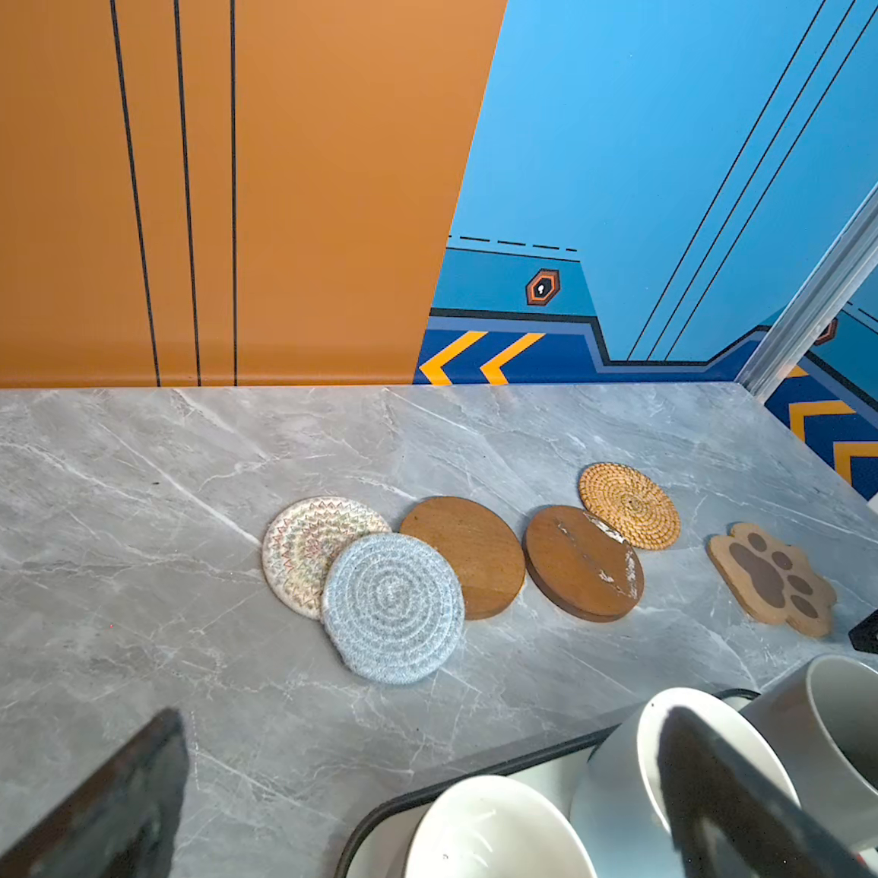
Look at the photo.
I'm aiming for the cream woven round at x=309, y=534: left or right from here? left
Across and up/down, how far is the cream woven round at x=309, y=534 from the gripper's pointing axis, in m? 0.088 m to the left / 0.151 m down
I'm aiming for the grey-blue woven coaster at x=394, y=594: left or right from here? left
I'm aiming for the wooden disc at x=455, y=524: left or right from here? right
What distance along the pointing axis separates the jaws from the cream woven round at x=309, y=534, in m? ~0.274 m
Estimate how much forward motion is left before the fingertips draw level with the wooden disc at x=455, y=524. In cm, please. ~30.8 cm
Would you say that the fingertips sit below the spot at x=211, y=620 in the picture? yes
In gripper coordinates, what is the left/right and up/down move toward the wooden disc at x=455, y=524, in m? 0.031 m to the right / 0.167 m down
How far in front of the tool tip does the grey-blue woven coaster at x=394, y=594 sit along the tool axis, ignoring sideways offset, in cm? ~23.1 cm
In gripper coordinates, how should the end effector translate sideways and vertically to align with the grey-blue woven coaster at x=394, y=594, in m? 0.019 m to the left / 0.172 m down
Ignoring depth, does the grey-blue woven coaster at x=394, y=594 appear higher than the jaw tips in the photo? yes
